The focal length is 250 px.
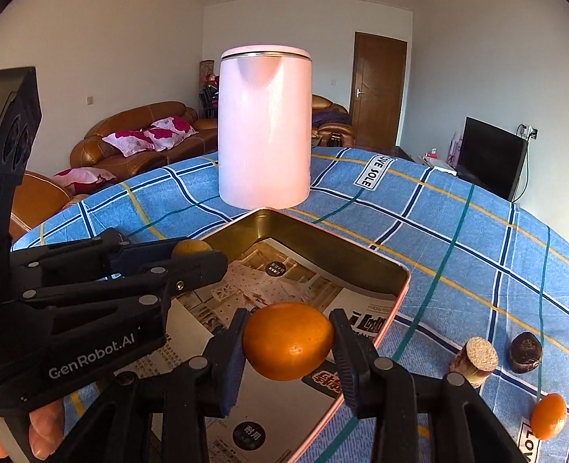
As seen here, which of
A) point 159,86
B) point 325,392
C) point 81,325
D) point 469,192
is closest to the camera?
point 81,325

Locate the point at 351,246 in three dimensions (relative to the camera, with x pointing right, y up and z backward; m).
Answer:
(0.054, -0.012, -0.195)

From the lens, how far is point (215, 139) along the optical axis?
2742mm

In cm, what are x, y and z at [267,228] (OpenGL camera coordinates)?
(-1.7, 0.3, -24.9)

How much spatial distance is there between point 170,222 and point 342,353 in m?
0.283

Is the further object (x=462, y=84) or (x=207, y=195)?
(x=462, y=84)

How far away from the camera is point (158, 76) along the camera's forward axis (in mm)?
2653

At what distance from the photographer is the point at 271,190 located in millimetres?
324

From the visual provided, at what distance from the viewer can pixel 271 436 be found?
4.16 inches

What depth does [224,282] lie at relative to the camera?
214 millimetres

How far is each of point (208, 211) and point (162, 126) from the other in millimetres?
2654

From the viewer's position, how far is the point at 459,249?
25.9cm

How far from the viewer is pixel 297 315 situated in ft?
0.320

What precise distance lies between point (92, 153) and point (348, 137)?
2.940 metres

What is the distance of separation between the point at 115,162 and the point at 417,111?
3.790 m

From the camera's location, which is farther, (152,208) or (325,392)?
(152,208)

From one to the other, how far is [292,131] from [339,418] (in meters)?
0.297

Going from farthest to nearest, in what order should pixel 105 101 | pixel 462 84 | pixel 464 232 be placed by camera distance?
pixel 105 101 → pixel 462 84 → pixel 464 232

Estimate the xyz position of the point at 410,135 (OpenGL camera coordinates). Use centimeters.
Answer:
(196.0, 154.4, -335.8)

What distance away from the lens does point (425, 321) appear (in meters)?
0.175

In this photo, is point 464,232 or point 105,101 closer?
point 464,232

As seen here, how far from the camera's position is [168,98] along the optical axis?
9.780 feet

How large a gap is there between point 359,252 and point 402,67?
4.486m
